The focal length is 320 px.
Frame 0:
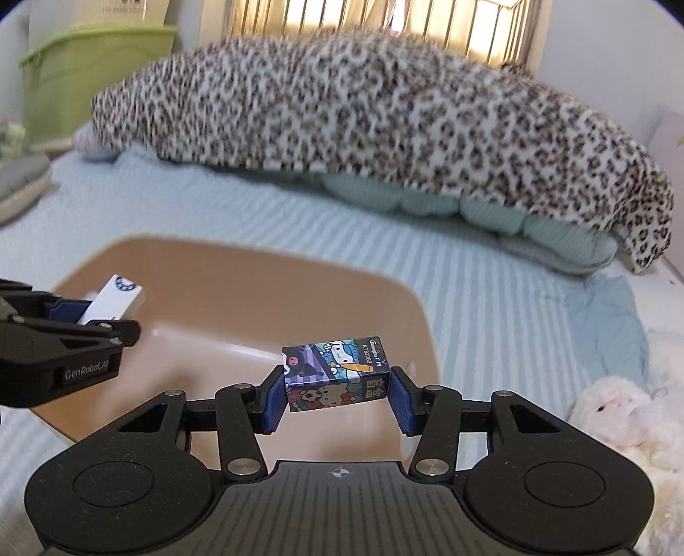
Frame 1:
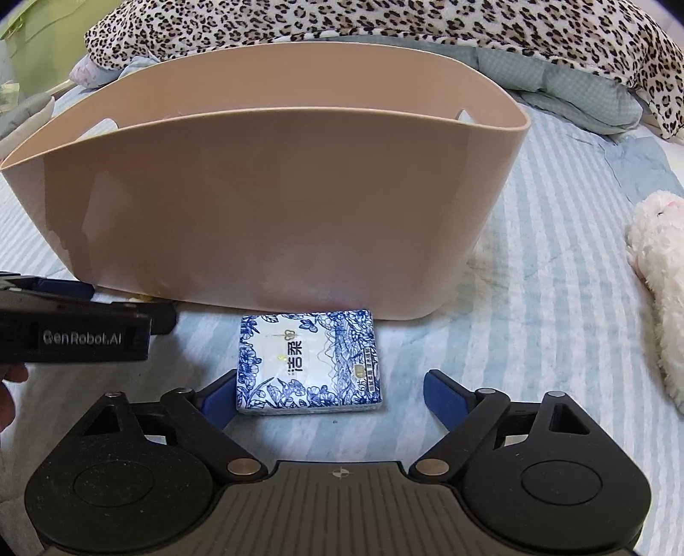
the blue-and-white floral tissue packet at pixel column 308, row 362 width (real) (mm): 57
